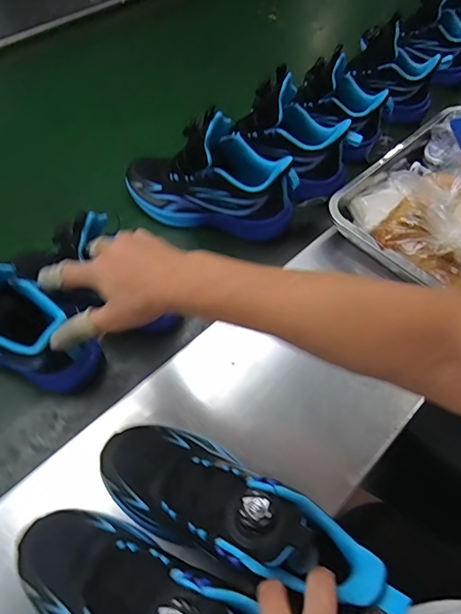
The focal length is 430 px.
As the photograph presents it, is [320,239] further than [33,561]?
Yes

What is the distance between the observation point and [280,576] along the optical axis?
310mm

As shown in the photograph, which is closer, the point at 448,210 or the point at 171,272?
the point at 171,272

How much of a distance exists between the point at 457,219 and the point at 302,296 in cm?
33.7

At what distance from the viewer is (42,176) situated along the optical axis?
0.70 meters

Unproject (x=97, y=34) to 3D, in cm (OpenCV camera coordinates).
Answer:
(-24.4, -50.1, 79.4)

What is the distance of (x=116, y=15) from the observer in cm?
80.2

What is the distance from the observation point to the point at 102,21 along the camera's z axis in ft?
2.60

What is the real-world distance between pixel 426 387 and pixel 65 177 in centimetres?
64.1

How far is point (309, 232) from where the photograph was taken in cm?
67.2

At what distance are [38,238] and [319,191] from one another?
45.3 centimetres

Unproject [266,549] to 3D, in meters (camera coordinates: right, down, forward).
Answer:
(0.025, 0.171, 0.304)

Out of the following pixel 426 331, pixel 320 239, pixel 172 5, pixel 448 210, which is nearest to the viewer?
pixel 426 331

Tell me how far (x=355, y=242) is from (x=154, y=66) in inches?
22.47

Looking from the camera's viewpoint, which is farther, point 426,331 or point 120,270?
point 120,270

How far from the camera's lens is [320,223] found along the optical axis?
663mm

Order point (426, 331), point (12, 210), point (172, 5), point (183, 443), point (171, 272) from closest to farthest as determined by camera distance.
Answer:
point (426, 331) → point (171, 272) → point (183, 443) → point (12, 210) → point (172, 5)

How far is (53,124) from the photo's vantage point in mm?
701

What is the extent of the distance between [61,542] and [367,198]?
52.5cm

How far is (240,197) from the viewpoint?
571 millimetres

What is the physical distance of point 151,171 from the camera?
625mm

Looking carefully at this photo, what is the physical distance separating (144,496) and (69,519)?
0.07m

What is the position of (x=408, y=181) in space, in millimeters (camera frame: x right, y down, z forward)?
(226, -159, 549)
